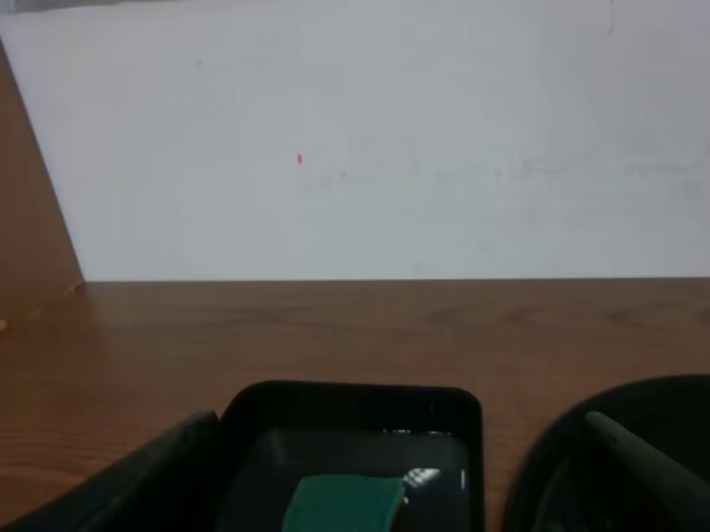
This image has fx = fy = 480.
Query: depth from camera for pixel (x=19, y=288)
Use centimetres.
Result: Roughly 66.9 centimetres.
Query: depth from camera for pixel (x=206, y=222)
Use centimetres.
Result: Roughly 68.6 centimetres.
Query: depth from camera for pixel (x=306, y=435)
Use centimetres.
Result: Roughly 39.3 centimetres.
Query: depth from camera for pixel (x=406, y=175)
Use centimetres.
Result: Roughly 59.8 centimetres.
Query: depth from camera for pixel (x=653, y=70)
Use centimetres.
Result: Roughly 49.3 centimetres.
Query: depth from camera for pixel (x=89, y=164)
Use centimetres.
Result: Roughly 69.0 centimetres.
